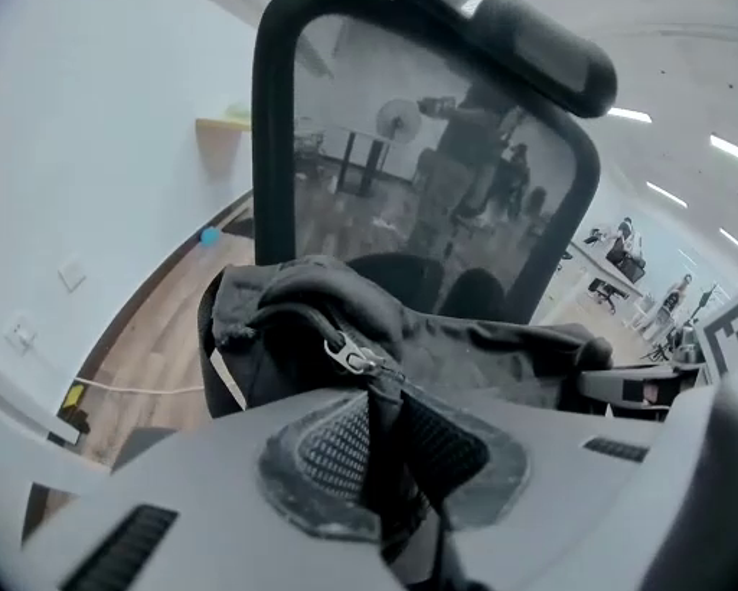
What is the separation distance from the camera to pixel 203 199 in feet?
3.425

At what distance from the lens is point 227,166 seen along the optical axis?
3.760 ft

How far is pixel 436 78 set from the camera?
160mm

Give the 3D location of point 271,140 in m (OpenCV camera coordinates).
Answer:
(-0.092, -0.141, 0.163)

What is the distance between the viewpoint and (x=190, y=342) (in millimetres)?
727

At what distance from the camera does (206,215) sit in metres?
1.127

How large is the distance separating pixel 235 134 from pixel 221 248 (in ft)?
2.521

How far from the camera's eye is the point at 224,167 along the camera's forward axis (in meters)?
1.125

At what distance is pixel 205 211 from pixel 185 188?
0.254 m

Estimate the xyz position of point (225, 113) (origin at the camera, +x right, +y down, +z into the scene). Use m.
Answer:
(-0.866, -1.046, 0.894)

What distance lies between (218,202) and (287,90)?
1.467m

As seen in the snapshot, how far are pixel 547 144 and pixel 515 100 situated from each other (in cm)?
8.1

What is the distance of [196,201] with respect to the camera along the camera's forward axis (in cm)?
98.6

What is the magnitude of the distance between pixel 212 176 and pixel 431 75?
1427 mm

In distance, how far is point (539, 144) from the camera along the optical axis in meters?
0.204

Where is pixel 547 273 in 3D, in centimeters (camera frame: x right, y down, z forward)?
(29.9, -3.2, 29.9)

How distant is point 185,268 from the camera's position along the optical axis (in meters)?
0.943

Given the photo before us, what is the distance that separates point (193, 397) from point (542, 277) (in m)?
1.017
